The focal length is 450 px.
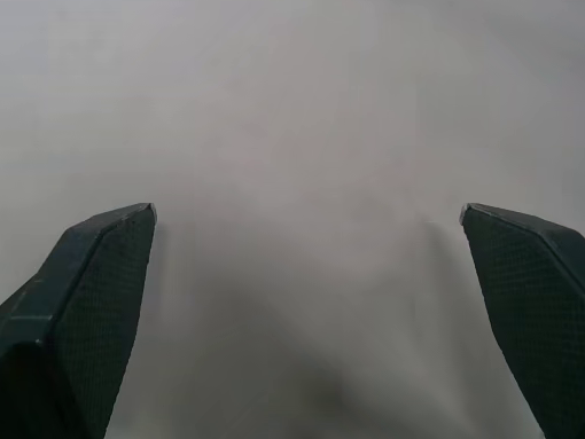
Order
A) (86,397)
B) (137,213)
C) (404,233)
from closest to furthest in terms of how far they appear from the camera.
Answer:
(86,397)
(137,213)
(404,233)

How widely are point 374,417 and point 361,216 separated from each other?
48 mm

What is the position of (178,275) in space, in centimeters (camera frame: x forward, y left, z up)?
(10.3, 2.6, -1.3)

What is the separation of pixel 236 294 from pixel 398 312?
3.7 centimetres

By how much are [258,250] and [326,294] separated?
0.063 ft

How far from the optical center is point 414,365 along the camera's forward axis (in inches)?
3.85

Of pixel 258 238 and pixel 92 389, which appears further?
pixel 258 238

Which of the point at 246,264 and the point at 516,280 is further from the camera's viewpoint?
the point at 246,264

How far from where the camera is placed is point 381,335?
0.101 meters

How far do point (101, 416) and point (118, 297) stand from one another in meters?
0.019

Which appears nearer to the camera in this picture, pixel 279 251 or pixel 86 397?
pixel 86 397

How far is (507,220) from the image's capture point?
85mm

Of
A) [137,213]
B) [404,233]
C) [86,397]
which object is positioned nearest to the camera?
[86,397]

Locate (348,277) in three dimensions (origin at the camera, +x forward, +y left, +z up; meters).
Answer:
(0.108, -0.013, -0.014)

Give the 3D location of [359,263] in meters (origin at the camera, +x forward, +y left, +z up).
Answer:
(0.110, -0.016, -0.010)

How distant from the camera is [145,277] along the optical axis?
101 millimetres

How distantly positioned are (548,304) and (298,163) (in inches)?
2.85

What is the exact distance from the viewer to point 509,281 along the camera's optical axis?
0.083 metres

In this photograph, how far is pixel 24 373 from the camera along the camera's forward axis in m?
0.056

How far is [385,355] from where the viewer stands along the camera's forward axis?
99 millimetres

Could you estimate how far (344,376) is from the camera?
0.096 meters

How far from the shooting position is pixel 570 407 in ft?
0.222

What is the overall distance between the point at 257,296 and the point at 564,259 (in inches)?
2.38
